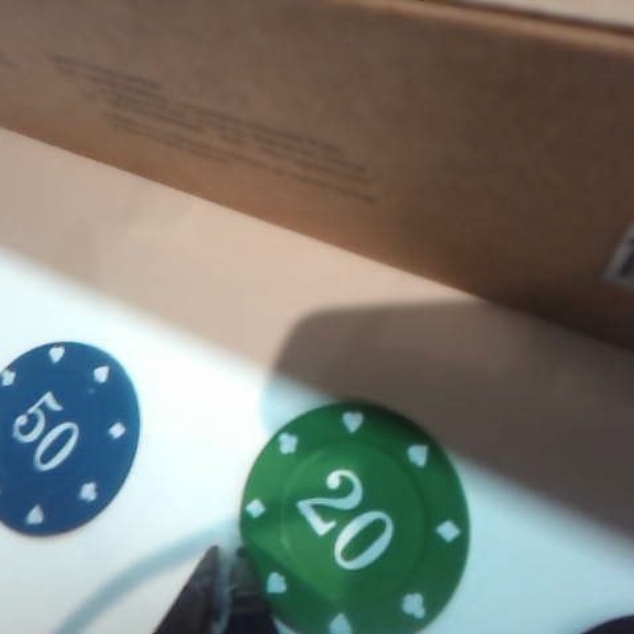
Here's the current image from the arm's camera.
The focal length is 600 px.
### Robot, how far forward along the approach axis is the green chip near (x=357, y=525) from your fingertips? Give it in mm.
6 millimetres

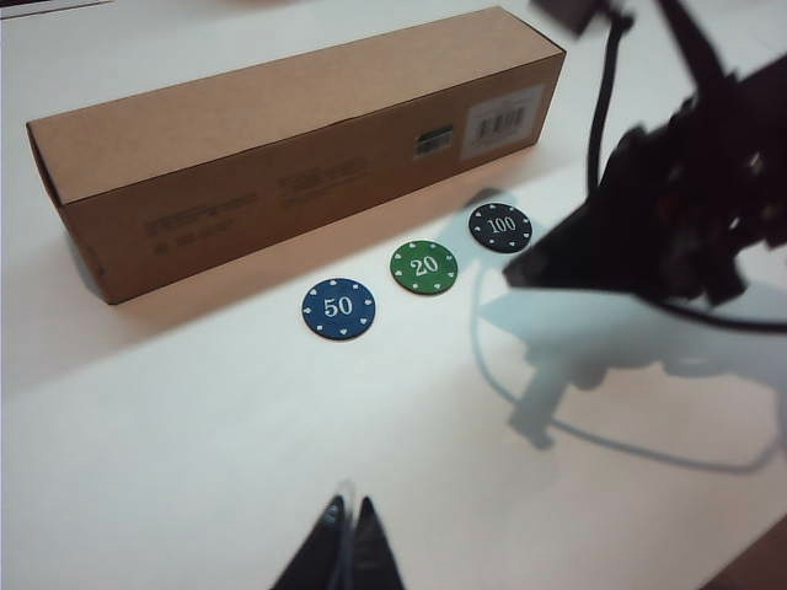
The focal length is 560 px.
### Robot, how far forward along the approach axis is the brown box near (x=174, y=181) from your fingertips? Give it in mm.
179 millimetres

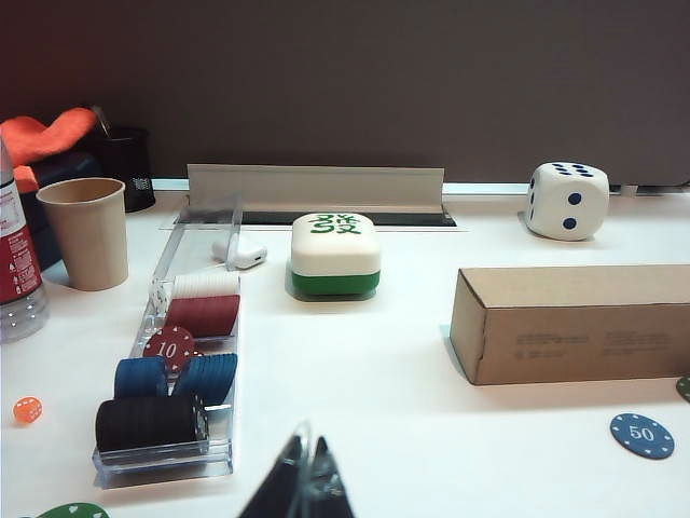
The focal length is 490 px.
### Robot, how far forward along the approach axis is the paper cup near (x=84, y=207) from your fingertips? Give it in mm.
335 millimetres

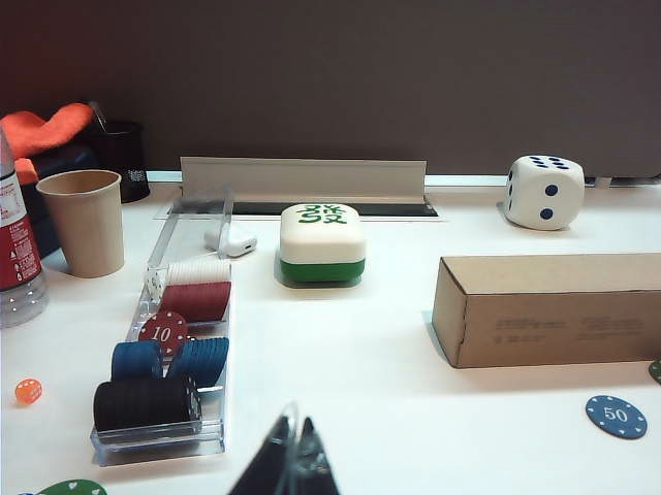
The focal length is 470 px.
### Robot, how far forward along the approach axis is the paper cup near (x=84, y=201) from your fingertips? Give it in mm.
335 millimetres

